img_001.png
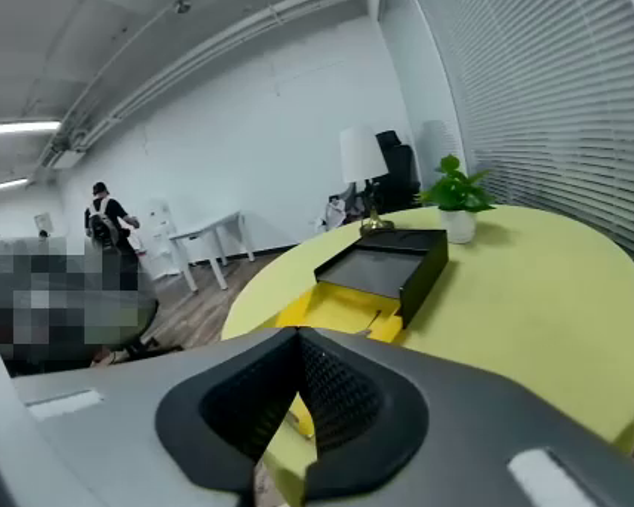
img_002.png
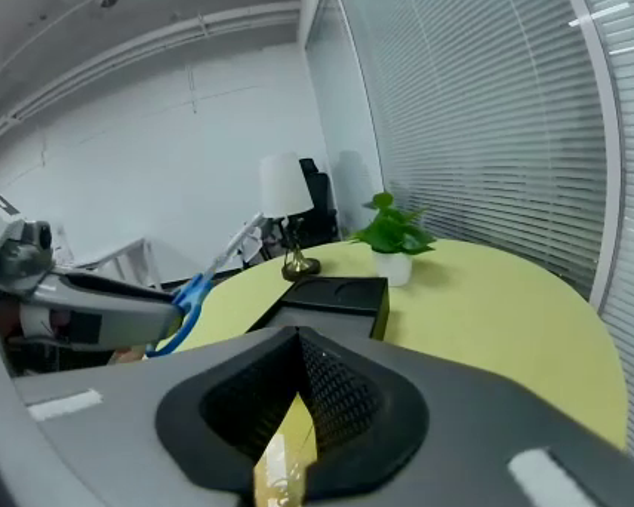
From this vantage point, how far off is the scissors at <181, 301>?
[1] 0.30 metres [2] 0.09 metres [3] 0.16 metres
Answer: 3
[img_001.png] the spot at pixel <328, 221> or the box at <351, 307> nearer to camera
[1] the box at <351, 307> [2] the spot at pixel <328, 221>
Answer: 1
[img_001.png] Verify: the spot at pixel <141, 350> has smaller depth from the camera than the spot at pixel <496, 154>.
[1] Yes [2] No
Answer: 2
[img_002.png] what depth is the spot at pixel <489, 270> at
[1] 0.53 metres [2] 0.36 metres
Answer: 1
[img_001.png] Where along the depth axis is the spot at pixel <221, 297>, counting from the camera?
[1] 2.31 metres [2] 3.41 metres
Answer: 1
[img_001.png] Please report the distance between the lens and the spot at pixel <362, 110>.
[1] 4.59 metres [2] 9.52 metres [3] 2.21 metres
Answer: 3
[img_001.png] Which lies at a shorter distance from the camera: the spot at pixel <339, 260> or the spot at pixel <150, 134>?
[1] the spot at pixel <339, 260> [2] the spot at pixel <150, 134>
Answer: 1
